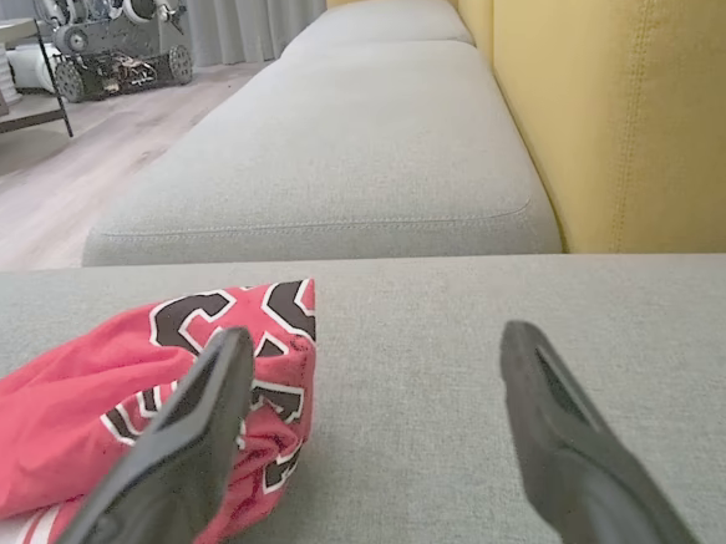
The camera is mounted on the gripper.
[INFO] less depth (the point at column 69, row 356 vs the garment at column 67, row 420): garment at column 67, row 420
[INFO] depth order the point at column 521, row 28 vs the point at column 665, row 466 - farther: point at column 521, row 28
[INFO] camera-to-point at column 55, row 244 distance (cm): 155.6
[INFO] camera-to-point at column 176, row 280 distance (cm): 50.2
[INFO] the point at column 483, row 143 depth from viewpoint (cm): 80.9
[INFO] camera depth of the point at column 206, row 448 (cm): 8.3
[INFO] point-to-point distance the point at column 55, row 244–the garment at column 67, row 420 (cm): 147.8
